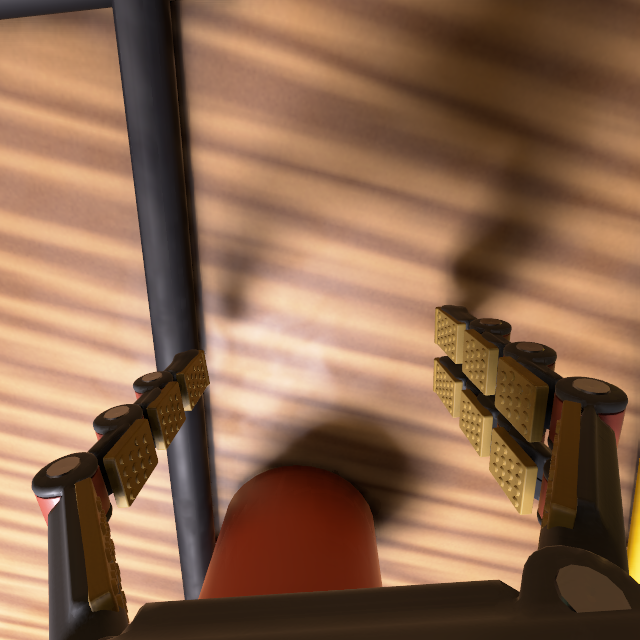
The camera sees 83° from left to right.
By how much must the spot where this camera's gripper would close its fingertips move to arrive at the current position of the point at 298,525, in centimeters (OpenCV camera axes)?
(-1.2, 9.0, 2.7)

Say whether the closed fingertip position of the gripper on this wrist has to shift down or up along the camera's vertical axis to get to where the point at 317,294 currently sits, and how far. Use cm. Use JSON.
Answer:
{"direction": "up", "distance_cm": 3.6}

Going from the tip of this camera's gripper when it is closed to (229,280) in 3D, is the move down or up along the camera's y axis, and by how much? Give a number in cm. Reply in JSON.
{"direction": "up", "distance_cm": 4.3}

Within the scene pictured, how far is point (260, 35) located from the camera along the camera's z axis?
0.528ft

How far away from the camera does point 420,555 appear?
0.264 meters

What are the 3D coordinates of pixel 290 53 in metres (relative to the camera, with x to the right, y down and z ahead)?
(-0.013, -0.121, 0.163)

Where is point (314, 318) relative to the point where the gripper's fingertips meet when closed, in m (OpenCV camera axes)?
(-0.003, -0.022, 0.037)

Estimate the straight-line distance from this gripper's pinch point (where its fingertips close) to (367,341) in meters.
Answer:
0.050

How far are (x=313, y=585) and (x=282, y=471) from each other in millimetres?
74

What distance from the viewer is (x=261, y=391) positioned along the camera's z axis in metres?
0.221

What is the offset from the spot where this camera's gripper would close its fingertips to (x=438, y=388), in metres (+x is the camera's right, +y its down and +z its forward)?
(0.057, 0.012, 0.006)

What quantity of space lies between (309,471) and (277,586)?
0.073 metres

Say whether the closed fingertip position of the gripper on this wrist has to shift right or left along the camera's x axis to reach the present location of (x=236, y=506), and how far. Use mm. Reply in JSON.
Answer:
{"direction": "left", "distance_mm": 52}

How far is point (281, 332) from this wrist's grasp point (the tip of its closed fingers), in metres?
0.049

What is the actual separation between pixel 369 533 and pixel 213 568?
9.1 centimetres

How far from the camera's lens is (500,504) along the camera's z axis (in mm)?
247

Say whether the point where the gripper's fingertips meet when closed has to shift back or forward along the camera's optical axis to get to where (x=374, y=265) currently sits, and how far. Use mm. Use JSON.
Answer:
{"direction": "forward", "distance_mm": 26}

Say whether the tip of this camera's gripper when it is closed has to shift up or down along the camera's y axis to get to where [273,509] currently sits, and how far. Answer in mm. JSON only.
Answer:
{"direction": "down", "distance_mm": 87}

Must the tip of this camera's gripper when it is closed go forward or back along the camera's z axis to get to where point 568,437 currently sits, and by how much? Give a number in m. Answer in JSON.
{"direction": "back", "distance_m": 0.093}

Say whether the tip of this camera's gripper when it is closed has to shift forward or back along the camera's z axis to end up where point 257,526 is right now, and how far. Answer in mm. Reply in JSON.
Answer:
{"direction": "forward", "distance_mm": 30}
